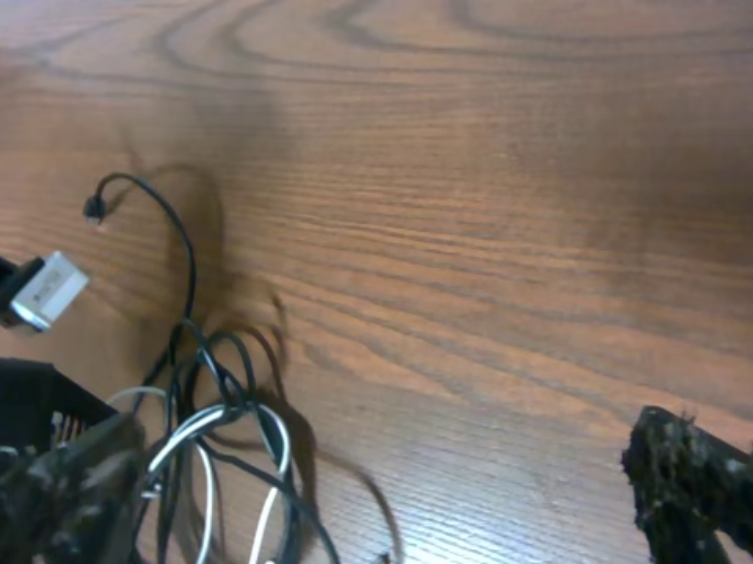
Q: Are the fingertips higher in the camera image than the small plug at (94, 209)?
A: no
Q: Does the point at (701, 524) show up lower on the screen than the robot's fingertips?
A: yes
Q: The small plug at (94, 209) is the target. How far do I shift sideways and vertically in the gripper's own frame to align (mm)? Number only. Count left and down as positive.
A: [242, 53]
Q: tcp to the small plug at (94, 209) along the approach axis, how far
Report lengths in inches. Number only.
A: 13.4
